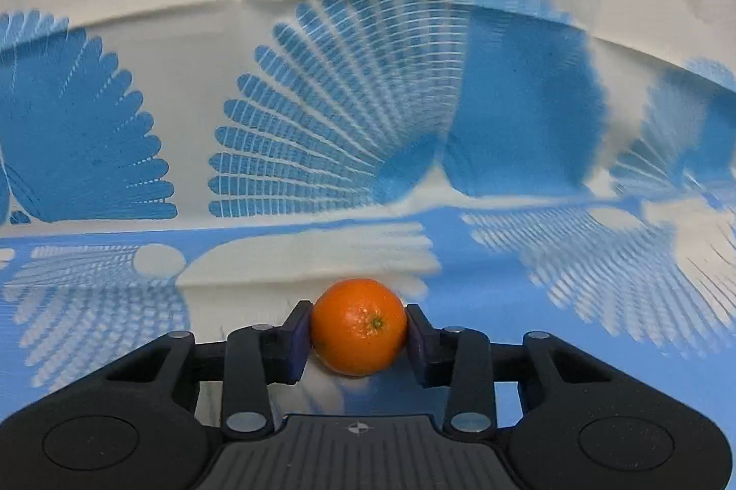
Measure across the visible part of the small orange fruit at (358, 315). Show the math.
True size ≈ 3.4 cm
Edge pixels: (358, 278), (358, 376)
Size in the image = 376 - 278 = 98 px
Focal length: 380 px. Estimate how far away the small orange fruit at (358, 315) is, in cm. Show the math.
Distance from the camera = focal length · true size / size in the image = 380 · 3.4 / 98 = 13.2 cm
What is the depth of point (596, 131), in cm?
22.5
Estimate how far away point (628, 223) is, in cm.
22.7
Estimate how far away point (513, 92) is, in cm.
20.8
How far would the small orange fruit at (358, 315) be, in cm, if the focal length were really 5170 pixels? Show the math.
Distance from the camera = focal length · true size / size in the image = 5170 · 3.4 / 98 = 179.4 cm
